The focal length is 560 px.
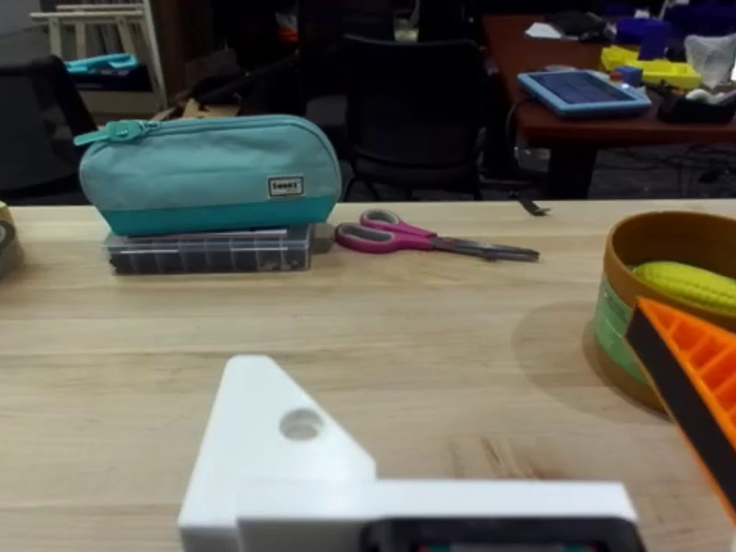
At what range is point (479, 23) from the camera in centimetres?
250.4

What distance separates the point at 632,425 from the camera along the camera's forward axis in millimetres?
379

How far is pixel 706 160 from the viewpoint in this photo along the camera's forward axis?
3.163 meters

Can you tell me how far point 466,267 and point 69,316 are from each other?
363 mm

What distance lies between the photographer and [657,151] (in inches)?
130.27

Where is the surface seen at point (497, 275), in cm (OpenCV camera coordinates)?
(12.5, -0.1, 53.6)

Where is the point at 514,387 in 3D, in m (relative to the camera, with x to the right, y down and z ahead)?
(0.108, 0.082, 0.410)

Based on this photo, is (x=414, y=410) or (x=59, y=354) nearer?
(x=414, y=410)

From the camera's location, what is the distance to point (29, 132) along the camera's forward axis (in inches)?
43.76

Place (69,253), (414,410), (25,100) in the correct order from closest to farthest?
(414,410), (69,253), (25,100)

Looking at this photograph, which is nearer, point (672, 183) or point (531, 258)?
point (531, 258)

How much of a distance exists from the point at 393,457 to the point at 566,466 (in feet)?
0.359

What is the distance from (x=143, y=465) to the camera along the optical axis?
35.2cm

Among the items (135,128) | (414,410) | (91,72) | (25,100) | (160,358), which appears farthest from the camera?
(91,72)

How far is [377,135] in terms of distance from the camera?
1848 millimetres

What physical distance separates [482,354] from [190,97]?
309.3cm

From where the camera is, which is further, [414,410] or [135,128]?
[135,128]

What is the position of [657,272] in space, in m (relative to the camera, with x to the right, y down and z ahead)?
(0.215, -0.003, 0.415)

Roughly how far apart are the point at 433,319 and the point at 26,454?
1.016 ft

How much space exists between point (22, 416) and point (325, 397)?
209mm

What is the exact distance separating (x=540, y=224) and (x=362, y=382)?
1.043 ft

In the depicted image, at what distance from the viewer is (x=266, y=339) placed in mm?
456

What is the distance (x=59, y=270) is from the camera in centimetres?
54.2
